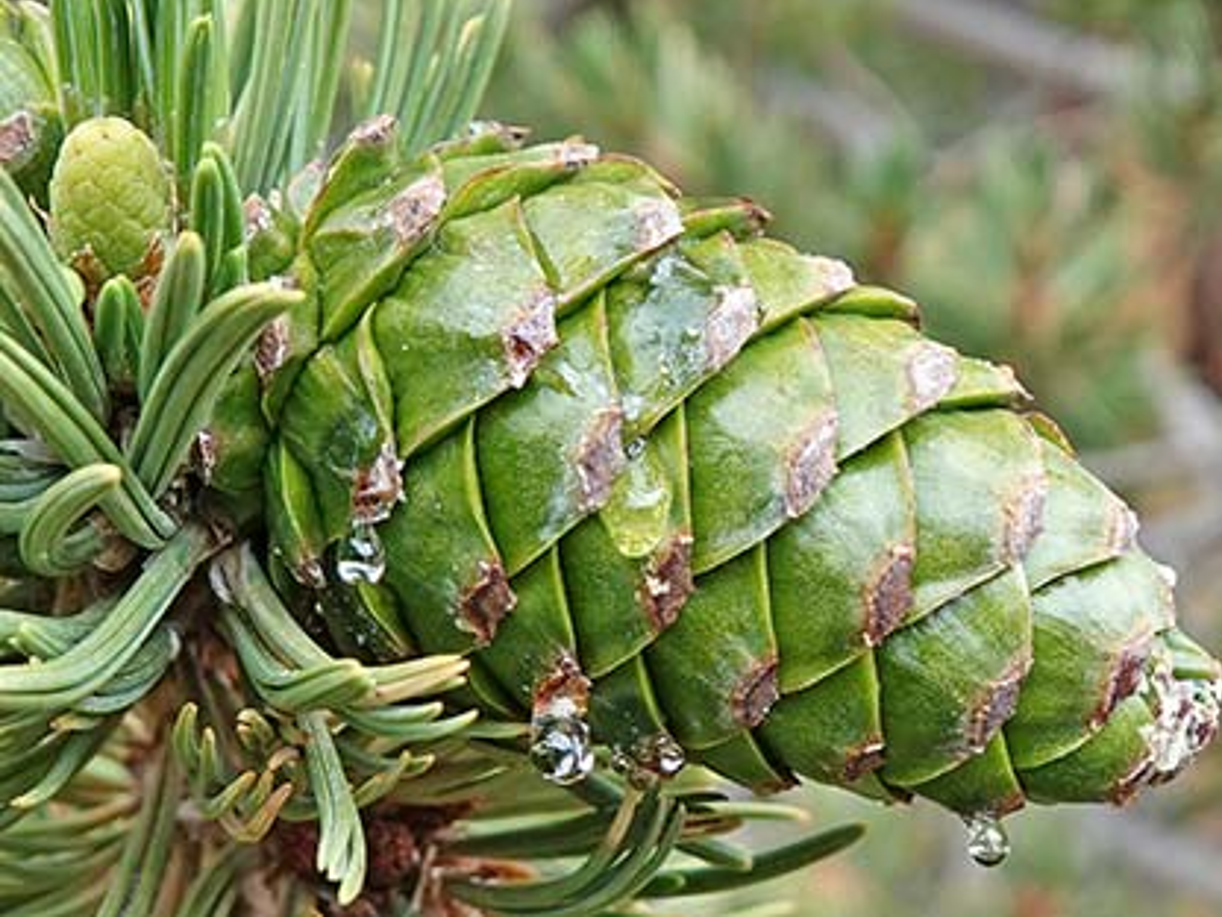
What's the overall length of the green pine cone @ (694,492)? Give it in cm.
roughly 8.7 cm
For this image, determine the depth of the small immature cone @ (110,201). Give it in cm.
roughly 23.0 cm
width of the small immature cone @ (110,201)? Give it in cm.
roughly 1.0 cm
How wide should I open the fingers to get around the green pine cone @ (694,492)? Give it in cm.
roughly 4.7 cm
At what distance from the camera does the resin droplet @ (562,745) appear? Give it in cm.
roughly 22.7 cm
